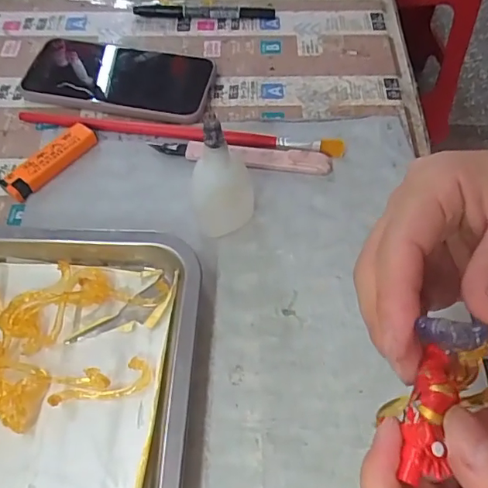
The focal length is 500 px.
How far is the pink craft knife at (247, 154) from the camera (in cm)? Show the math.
Edge pixels: (148, 144), (332, 165)
True size parallel to the image plane ≈ 14.6 cm
Size in the image = √((332 - 148)² + (165 - 144)²) = 185 px
Depth = focal length · true size / size in the image = 500 · 14.6 / 185 = 39.5 cm
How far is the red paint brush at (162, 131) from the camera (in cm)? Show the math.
Edge pixels: (18, 118), (345, 149)
True size parallel to the image plane ≈ 26.6 cm
Size in the image = √((345 - 18)² + (149 - 118)²) = 328 px
Depth = focal length · true size / size in the image = 500 · 26.6 / 328 = 40.5 cm
